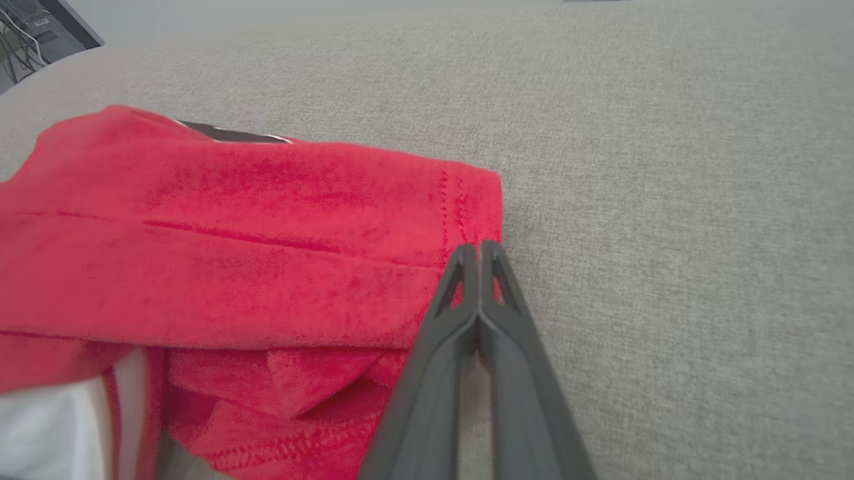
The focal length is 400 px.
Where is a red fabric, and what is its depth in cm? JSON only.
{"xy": [242, 254], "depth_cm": 10.2}
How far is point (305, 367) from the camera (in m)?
0.103
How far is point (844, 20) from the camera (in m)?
0.202
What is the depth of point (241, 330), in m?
0.098
